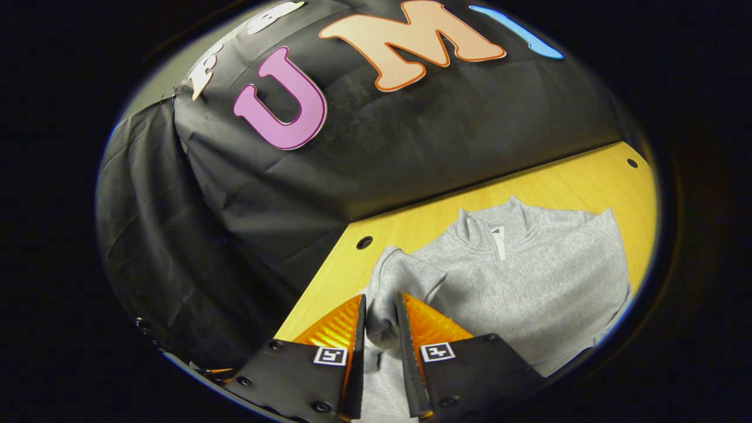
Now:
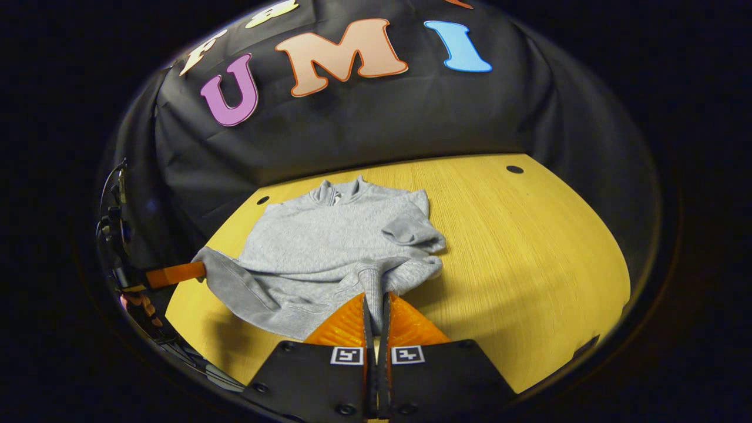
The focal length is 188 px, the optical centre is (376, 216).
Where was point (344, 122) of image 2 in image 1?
[464, 122]
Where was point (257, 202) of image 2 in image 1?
[357, 245]
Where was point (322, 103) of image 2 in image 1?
[424, 99]
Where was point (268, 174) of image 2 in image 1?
[363, 205]
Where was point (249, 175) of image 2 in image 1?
[336, 210]
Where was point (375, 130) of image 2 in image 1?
[504, 130]
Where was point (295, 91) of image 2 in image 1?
[382, 84]
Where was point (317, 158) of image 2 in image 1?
[436, 176]
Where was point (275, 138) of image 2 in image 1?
[367, 156]
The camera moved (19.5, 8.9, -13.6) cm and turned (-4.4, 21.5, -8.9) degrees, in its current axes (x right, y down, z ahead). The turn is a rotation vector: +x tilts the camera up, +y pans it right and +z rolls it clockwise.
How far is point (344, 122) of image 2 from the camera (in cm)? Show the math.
Same point in image 1: (464, 122)
Lens distortion: too large to triangulate
Depth ≈ 51.1 cm
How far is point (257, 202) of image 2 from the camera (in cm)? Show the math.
Same point in image 1: (357, 245)
Lens distortion: too large to triangulate
Depth ≈ 57.9 cm
